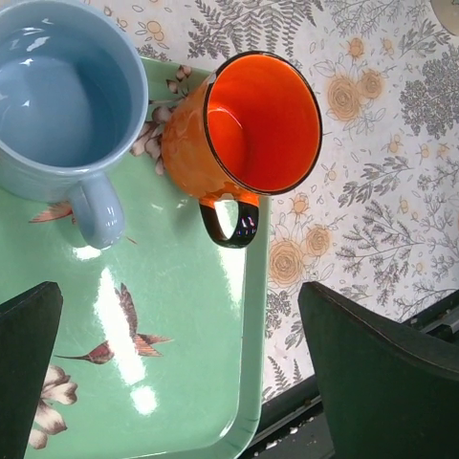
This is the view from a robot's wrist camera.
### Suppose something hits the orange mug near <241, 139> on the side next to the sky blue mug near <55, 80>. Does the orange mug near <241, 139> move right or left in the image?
right

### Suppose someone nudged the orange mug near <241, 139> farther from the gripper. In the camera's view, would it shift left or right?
right

